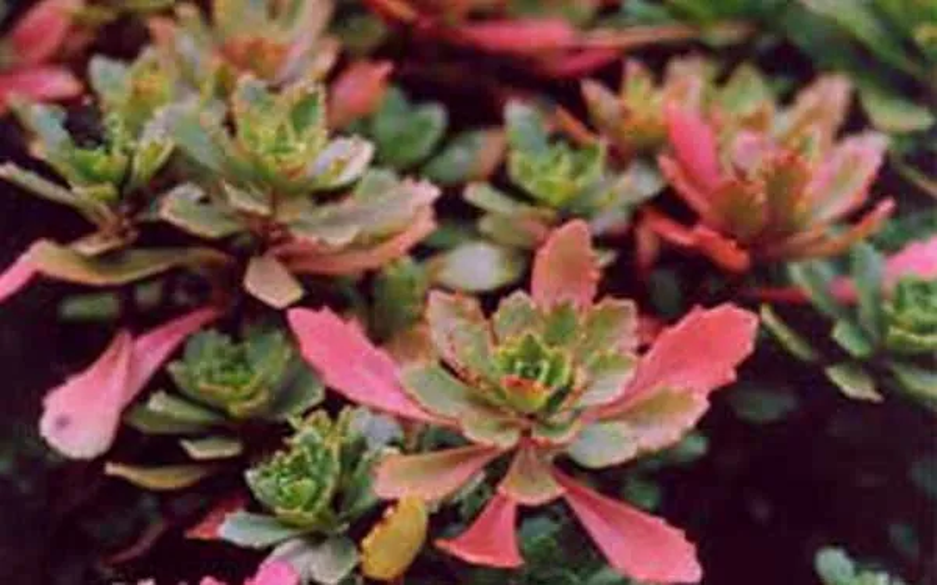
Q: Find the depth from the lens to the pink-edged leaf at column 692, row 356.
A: 55.9 centimetres
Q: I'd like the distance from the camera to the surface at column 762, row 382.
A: 61.9 centimetres
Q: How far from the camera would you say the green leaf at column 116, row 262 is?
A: 59.0 centimetres
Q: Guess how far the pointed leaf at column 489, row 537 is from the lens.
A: 54.2 centimetres
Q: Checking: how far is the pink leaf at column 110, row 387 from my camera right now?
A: 58.2 centimetres
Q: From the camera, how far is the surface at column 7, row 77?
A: 64.3 centimetres
